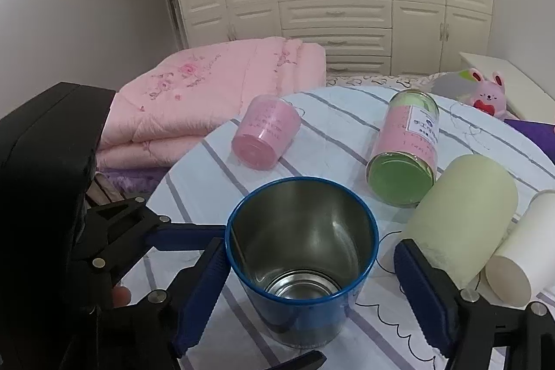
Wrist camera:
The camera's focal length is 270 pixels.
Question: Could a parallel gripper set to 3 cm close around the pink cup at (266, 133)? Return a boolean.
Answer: False

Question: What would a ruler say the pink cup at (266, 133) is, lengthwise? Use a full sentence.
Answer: The maximum extent of the pink cup at (266, 133) is roughly 9 cm.

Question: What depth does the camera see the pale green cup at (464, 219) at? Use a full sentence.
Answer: The z-distance from the camera to the pale green cup at (464, 219) is 16 cm.

